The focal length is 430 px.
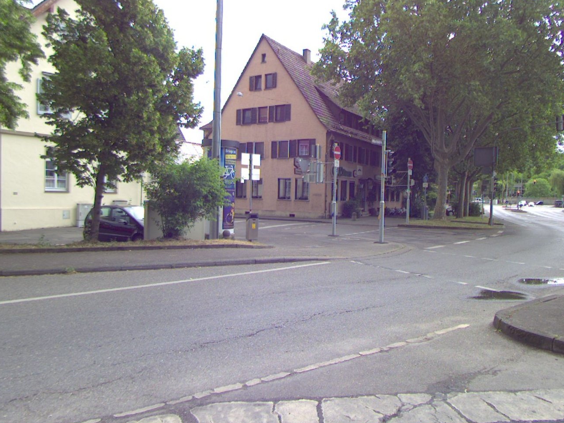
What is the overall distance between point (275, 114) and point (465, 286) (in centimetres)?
2900

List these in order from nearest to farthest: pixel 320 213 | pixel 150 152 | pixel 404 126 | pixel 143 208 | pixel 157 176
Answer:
pixel 150 152 < pixel 157 176 < pixel 143 208 < pixel 320 213 < pixel 404 126

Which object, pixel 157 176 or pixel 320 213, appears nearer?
pixel 157 176

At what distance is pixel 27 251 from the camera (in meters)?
9.37

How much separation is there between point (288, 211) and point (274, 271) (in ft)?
83.4

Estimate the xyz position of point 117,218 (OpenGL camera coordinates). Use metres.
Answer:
(-5.95, -0.22, -15.50)

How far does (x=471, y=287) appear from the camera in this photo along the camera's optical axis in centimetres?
787

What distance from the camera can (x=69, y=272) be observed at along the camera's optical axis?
7900mm

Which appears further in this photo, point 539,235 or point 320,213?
point 320,213

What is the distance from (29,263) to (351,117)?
3554 cm

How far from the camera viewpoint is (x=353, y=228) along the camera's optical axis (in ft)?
74.8

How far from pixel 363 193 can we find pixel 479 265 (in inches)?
1142

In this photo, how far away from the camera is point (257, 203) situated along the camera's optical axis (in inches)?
1408

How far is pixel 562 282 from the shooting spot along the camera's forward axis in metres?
8.51

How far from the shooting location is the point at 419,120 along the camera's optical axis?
104 feet

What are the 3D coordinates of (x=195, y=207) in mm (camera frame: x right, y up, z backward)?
(-2512, 111, -12397)

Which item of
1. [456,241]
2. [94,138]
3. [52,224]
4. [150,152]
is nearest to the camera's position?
[94,138]

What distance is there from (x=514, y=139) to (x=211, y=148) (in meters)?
34.4

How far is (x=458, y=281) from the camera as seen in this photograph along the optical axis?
8378mm

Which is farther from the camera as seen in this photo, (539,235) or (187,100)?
(539,235)

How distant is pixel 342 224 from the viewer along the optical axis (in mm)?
25077

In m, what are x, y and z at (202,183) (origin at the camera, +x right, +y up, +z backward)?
(-2.20, 0.74, -11.84)

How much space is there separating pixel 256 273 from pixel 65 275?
347 cm
